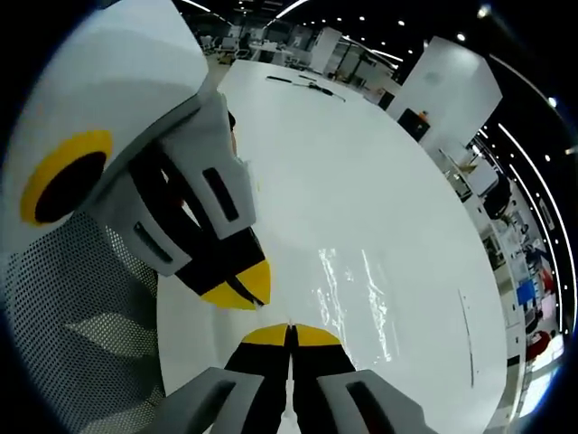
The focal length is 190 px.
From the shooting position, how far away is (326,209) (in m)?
0.299

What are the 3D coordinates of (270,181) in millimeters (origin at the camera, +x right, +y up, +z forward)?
(-31, 77, 293)

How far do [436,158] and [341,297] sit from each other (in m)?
2.370

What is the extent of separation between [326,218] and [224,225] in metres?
0.219

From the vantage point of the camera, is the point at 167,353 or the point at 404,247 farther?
the point at 404,247

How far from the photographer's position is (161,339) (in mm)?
133

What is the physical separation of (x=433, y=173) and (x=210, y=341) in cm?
106.6

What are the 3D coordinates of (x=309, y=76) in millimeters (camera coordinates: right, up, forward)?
(130, 1053, 986)

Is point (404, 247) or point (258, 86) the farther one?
point (258, 86)

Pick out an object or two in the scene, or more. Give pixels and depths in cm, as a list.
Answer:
- bag (357,293): 23.4 cm

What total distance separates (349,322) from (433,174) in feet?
2.960

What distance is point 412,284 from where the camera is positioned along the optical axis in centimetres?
27.6

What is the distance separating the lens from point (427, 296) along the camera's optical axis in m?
0.275

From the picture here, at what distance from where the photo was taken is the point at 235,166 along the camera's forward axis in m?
0.072

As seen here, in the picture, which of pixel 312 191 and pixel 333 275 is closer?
pixel 333 275

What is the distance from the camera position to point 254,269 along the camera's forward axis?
11.8 cm

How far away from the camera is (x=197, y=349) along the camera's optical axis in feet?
0.467

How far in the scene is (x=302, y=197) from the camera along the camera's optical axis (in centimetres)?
29.6
